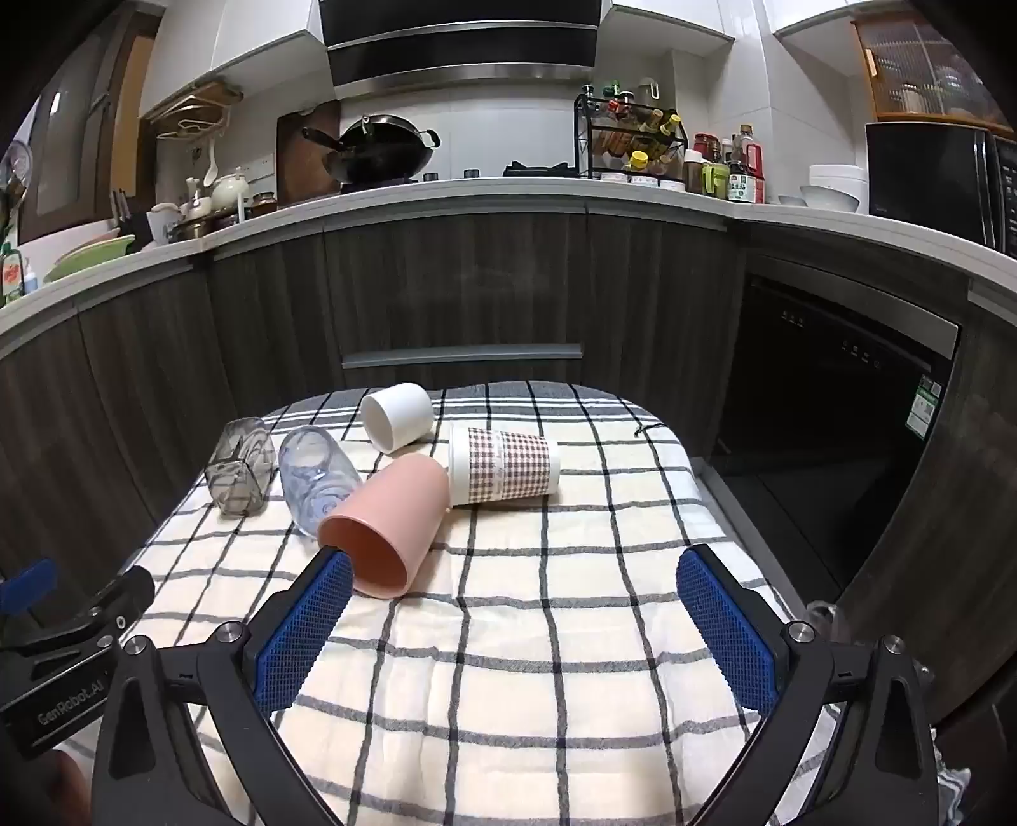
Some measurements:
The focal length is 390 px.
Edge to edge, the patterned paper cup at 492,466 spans 56 mm.
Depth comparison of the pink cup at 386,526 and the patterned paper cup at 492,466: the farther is the patterned paper cup.
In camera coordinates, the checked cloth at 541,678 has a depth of 200 mm.
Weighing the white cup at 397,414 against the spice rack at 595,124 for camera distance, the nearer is the white cup.
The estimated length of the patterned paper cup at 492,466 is 91 mm.
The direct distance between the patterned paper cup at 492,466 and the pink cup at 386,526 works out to 109 mm.
